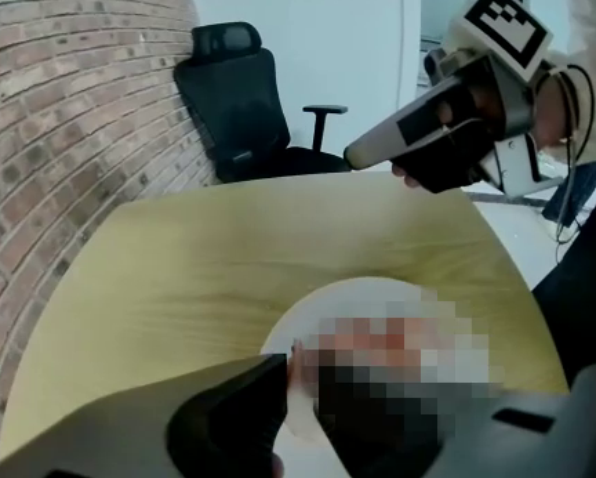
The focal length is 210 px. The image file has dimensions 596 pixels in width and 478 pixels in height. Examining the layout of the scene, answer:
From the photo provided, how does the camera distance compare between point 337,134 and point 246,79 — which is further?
point 337,134

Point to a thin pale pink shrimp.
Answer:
(297, 368)

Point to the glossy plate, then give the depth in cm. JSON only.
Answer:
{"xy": [363, 301], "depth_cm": 14.8}

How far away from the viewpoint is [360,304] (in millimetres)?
147

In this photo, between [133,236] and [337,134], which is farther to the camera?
[337,134]

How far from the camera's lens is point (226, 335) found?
0.151 meters

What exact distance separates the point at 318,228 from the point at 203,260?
0.129m

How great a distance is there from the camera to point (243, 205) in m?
0.275

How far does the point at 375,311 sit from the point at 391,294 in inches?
0.80

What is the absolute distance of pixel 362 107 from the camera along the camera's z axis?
107.4cm

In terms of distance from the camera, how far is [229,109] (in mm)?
853

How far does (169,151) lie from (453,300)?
0.960m

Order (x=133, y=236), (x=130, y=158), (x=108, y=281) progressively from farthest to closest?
(x=130, y=158), (x=133, y=236), (x=108, y=281)

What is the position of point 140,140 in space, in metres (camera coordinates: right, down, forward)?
(-0.533, -0.342, 0.572)

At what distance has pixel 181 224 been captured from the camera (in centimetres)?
26.5

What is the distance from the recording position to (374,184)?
275 mm

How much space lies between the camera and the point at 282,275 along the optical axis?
186 mm

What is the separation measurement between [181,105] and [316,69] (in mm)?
728

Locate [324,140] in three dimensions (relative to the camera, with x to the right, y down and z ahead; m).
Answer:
(0.167, -0.618, 1.229)
